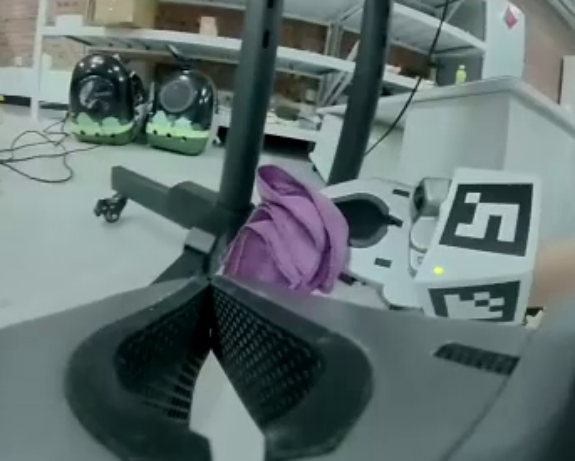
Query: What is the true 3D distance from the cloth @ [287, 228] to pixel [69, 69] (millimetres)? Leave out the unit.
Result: 2403
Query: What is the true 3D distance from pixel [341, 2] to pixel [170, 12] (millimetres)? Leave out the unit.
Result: 1282
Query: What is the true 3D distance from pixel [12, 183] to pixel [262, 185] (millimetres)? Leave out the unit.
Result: 707
